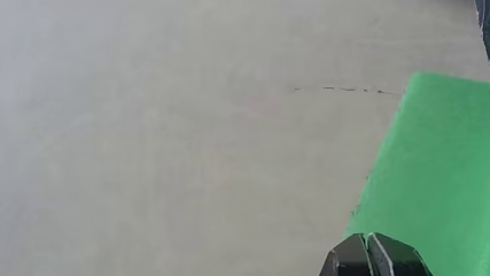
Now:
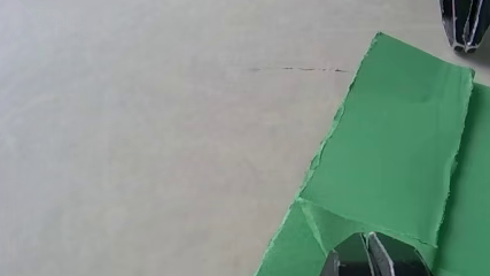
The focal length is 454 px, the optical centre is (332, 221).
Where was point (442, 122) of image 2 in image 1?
[485, 157]
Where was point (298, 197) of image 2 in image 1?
hidden
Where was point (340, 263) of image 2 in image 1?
on the gripper
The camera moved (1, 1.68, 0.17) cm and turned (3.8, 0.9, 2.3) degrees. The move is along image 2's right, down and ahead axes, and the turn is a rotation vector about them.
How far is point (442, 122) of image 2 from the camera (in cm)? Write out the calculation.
Same point in image 1: (485, 157)
Lens distortion: small
Without the rotation = (485, 157) rotated by (-3.8, -0.9, -2.3) degrees = (474, 182)
Parallax in y = 182 - 122 = 60 px
Pixels from centre = 182 - 221 = -39 px
Depth = (focal length * move down - pixels from centre * move ahead) / parallax = (454 * 1.68 - (-39) * 0.17) / 60 = (762.72 - (-6.63)) / 60 = 769.35 / 60 = 12.8 cm
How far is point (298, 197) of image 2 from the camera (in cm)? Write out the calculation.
Same point in image 1: hidden, so can't triangulate
Depth by eye: about 11.3 cm
